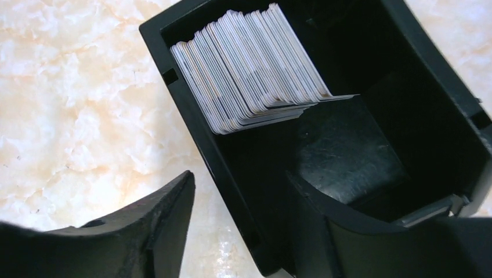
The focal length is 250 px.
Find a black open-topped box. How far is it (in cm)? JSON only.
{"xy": [388, 147], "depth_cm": 18.4}
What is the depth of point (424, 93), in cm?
12.4
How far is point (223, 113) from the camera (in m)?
0.12
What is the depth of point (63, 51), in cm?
22.7
